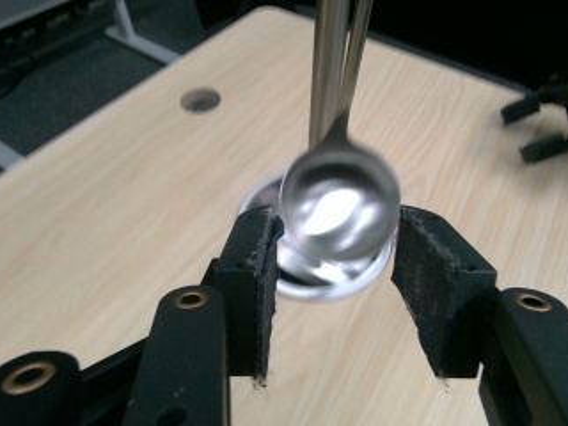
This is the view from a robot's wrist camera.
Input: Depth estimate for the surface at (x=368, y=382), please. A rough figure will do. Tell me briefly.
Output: 28 centimeters or so.
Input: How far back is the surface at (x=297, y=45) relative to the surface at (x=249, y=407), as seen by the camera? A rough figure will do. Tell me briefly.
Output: by 27 centimeters
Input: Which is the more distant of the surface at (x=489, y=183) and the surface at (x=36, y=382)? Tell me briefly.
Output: It would be the surface at (x=489, y=183).
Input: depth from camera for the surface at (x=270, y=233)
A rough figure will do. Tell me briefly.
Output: 9 centimeters from the camera.
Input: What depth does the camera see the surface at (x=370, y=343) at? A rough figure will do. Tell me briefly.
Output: Around 30 centimeters.
